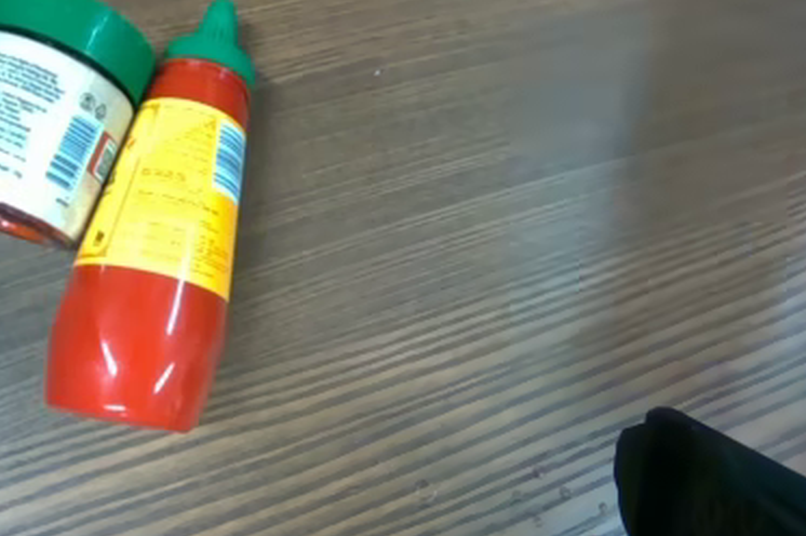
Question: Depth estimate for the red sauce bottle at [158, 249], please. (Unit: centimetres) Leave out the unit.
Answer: 24.3

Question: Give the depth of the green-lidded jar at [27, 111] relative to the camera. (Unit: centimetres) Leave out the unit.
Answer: 23.6

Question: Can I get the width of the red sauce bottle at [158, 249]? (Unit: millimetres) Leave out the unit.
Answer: 51

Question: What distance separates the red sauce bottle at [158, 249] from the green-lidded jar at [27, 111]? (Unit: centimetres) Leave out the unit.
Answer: 6.4

